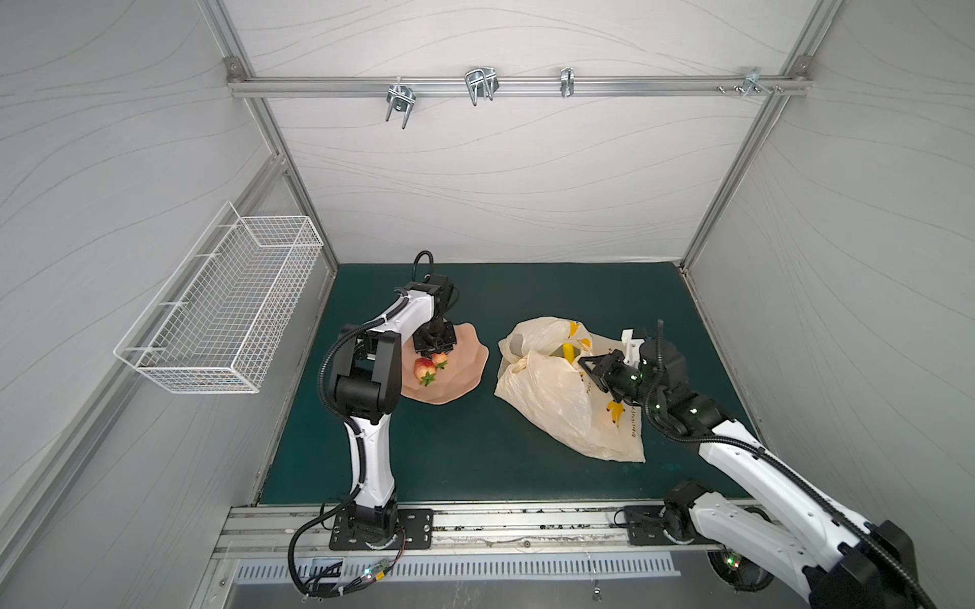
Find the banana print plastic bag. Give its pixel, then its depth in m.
(542, 372), 0.764 m
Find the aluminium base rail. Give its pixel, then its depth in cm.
(587, 530), 76.6 cm
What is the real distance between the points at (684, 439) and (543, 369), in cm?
28.3
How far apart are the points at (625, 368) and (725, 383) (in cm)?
46.9
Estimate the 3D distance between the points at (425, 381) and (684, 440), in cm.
59.9
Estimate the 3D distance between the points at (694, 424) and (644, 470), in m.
0.34
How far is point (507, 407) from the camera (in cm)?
85.8
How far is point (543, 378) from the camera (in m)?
0.77
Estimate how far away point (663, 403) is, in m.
0.60
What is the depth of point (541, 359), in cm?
77.8
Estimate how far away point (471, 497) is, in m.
0.80
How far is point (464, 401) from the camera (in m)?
0.88
